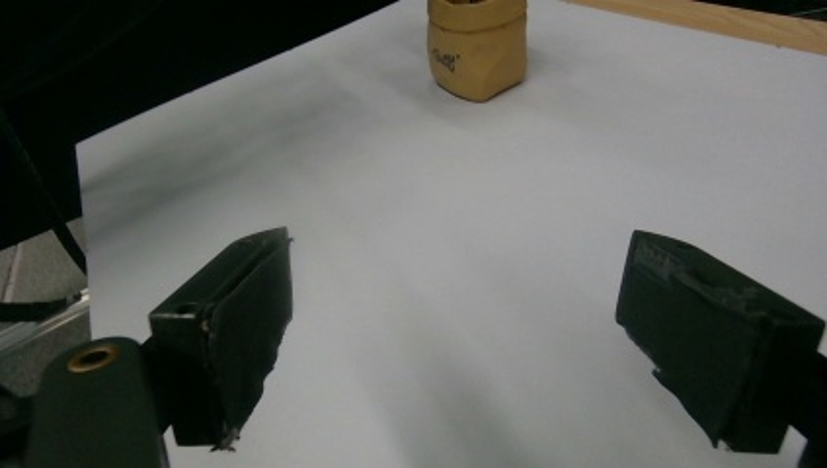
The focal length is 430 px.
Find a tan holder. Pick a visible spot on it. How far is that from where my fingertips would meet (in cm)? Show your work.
Where the fingertips would meet: pixel (446, 258), depth: about 11.2 cm
Tan holder: pixel (478, 53), depth: about 31.4 cm
Forward = object depth - fingertip depth = 31.4 - 11.2 = 20.2 cm
Right of the fingertips: about 4.0 cm
Down from the fingertips: about -14.0 cm
Distance = sqrt(forward^2 + right^2 + down^2) = sqrt(20.2^2 + 4.0^2 + (-14.0)^2) = 24.9 cm
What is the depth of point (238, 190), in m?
0.33
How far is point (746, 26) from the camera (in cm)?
37.7
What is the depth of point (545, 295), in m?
0.21
